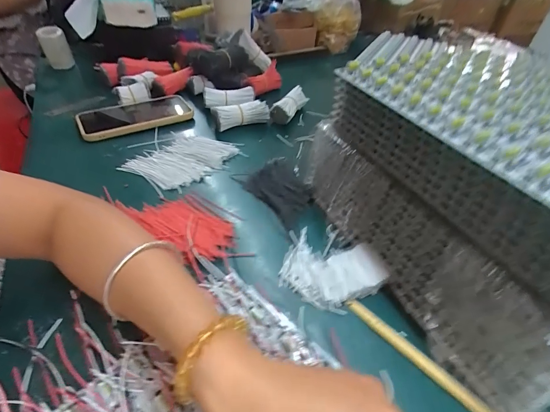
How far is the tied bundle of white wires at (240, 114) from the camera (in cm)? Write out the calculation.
Endpoints: (215, 120), (269, 109)
Real span ≈ 9.0 cm
Apparent span = √((269 - 215)² + (120 - 109)²) = 55 px
Focal length ≈ 310 px
Depth = focal length · real span / apparent span = 310 · 9.0 / 55 = 50.7 cm
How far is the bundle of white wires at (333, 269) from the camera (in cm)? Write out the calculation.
Endpoints: (290, 246), (375, 293)
Real span ≈ 9.4 cm
Apparent span = √((375 - 290)² + (293 - 246)²) = 97 px
Depth = focal length · real span / apparent span = 310 · 9.4 / 97 = 30.0 cm
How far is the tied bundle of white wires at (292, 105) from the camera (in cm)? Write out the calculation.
Endpoints: (270, 121), (304, 94)
Real span ≈ 7.6 cm
Apparent span = √((304 - 270)² + (121 - 94)²) = 43 px
Depth = focal length · real span / apparent span = 310 · 7.6 / 43 = 54.8 cm
